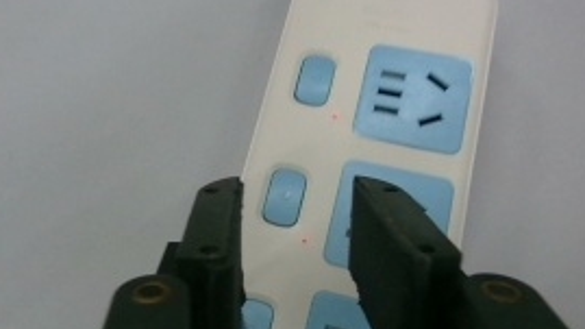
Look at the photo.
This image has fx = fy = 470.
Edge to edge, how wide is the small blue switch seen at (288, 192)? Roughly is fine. 11 millimetres
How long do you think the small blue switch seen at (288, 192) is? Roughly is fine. 19 millimetres
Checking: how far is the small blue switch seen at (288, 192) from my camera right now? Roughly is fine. 152 millimetres
